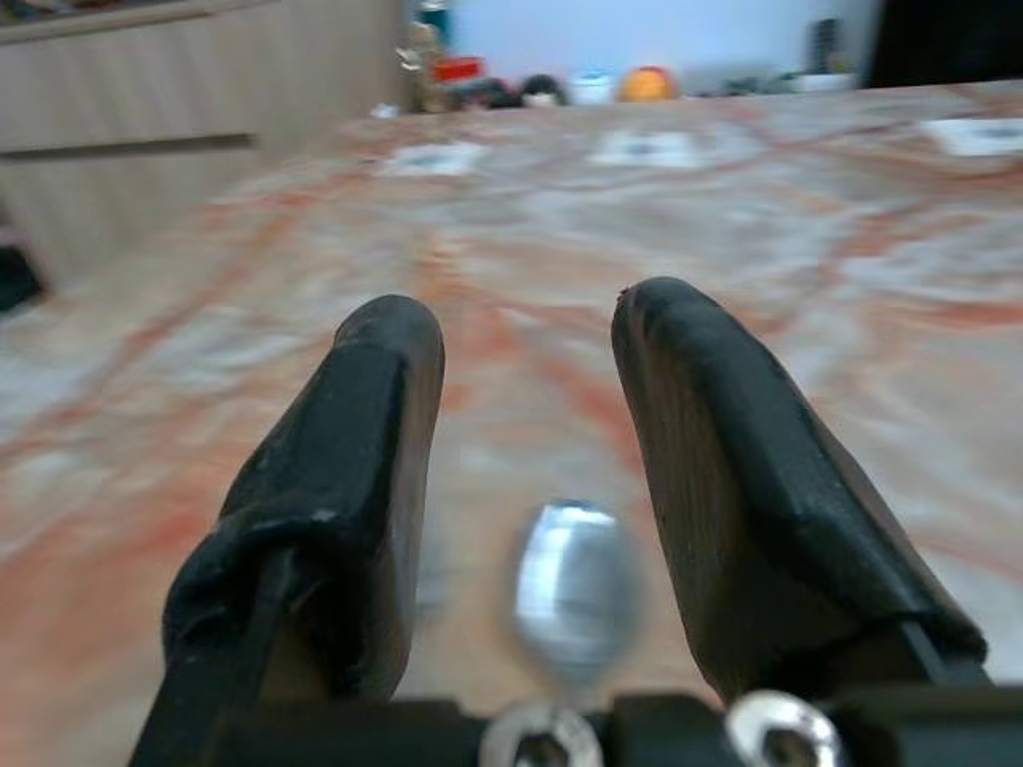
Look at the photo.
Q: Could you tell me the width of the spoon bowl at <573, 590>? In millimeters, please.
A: approx. 36 millimeters
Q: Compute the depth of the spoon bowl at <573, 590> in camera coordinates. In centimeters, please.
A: approx. 18.6 centimeters
